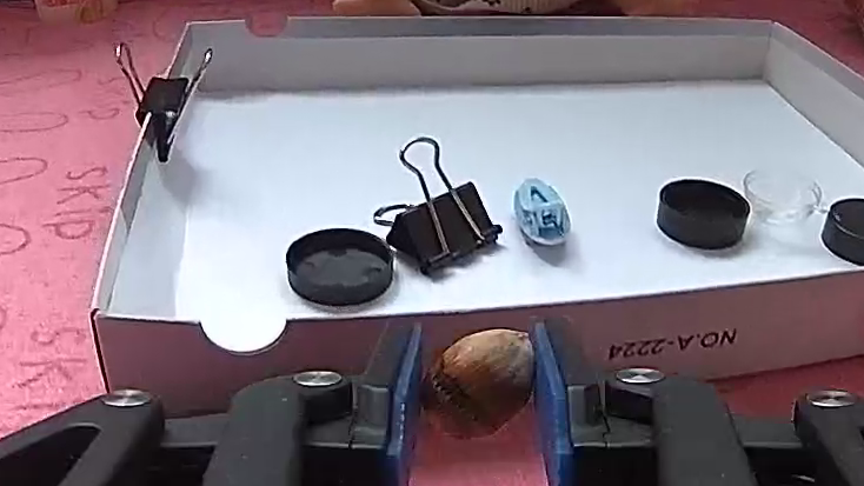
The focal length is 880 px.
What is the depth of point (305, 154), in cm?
34.6
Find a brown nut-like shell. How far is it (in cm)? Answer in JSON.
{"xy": [479, 381], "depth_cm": 13.1}
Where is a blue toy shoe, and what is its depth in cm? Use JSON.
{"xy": [538, 206], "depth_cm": 29.5}
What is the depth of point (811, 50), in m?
0.416
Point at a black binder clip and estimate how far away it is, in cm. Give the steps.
Location: (446, 227)
Opposite edges: (387, 233), (467, 182)
Size in the image = sqrt((467 - 387)^2 + (233 - 182)^2) = 95 px
True size ≈ 3.3 cm
Depth = focal length * true size / size in the image = 880 * 3.3 / 95 = 30.6 cm
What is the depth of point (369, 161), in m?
0.347
